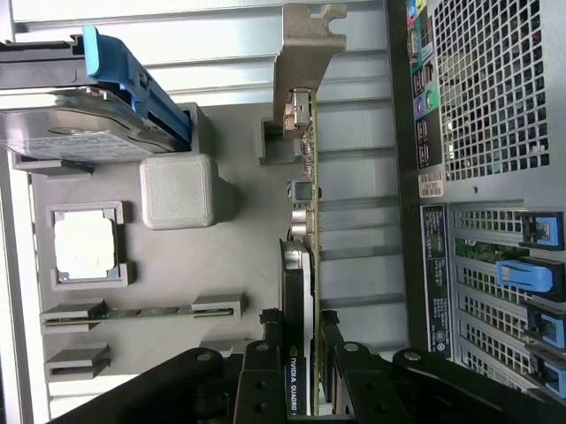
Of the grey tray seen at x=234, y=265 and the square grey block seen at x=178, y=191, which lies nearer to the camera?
The square grey block.
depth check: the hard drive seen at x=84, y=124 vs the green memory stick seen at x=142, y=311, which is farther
The green memory stick.
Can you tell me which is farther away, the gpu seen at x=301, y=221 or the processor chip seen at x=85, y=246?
The processor chip.
